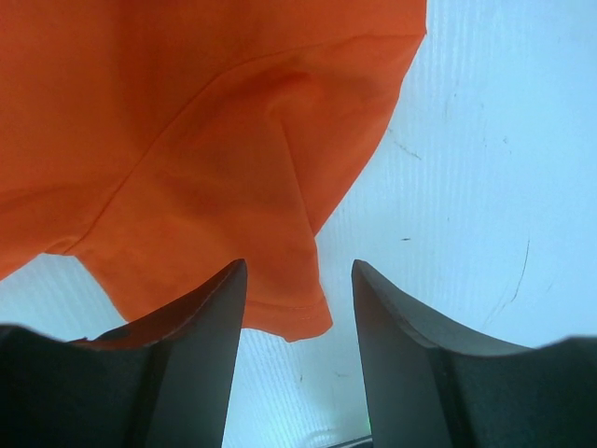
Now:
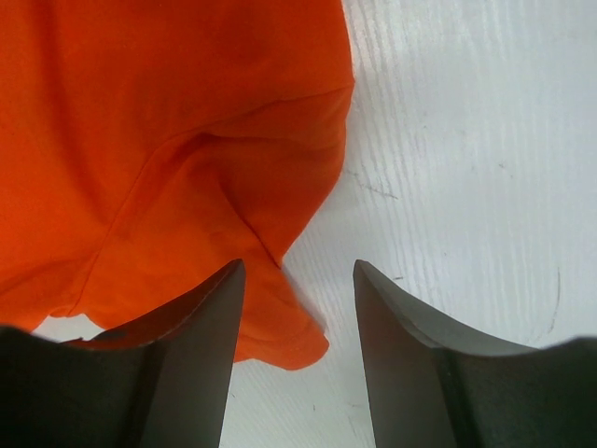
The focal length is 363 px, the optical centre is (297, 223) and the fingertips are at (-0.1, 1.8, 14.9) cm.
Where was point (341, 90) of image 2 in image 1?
[414, 37]
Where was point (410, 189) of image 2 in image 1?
[432, 153]
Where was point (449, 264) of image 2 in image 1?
[449, 229]
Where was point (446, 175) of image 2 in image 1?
[462, 143]
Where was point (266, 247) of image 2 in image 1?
[307, 203]
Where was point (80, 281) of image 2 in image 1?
[96, 210]
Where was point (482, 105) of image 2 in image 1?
[500, 84]
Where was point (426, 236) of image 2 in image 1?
[436, 200]
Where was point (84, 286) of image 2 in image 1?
[99, 216]
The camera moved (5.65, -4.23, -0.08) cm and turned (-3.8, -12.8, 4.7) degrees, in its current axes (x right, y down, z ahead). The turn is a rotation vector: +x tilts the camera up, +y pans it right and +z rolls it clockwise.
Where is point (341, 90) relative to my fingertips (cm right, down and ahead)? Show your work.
Same point in image 1: (414, 37)
Lens distortion: small
Without the rotation = (414, 37) rotated by (3.8, 12.8, -4.7) degrees = (499, -30)
Disparity in x = 499 − 341 = 158 px
Pixels from centre = 499 − 297 = 202 px
Depth = (focal length × move right − pixels from centre × move ahead) ÷ disparity = (363 × 5.65 − 202 × (-0.08)) ÷ 158 = (2050.95 − (-16.16)) ÷ 158 = 2067.11 ÷ 158 = 13.1 cm
Right of the camera = (x − centre x) × depth ÷ focal length = (341 − 297) × 13.1 ÷ 363 = 1.6 cm
Down from the camera = (y − centre y) × depth ÷ focal length = (90 − 223) × 13.1 ÷ 363 = -4.8 cm
From the fingertips = (right, down, depth) − fingertips = (1.6, -4.8, 13.1) − (-0.1, 1.8, 14.9) = (1.7, -6.6, -1.8) cm
Would the fingertips close on that exact spot? no
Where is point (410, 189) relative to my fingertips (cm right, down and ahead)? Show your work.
Same point in image 1: (432, 153)
Lens distortion: small
Without the rotation = (432, 153) rotated by (3.8, 12.8, -4.7) degrees = (529, 102)
Disparity in x = 529 − 410 = 119 px
Pixels from centre = 529 − 297 = 232 px
Depth = (focal length × move right − pixels from centre × move ahead) ÷ disparity = (363 × 5.65 − 232 × (-0.08)) ÷ 119 = (2050.95 − (-18.56)) ÷ 119 = 2069.51 ÷ 119 = 17.4 cm
Right of the camera = (x − centre x) × depth ÷ focal length = (410 − 297) × 17.4 ÷ 363 = 5.4 cm
Down from the camera = (y − centre y) × depth ÷ focal length = (189 − 223) × 17.4 ÷ 363 = -1.6 cm
From the fingertips = (right, down, depth) − fingertips = (5.4, -1.6, 17.4) − (-0.1, 1.8, 14.9) = (5.5, -3.4, 2.5) cm
Would the fingertips close on that exact spot? no
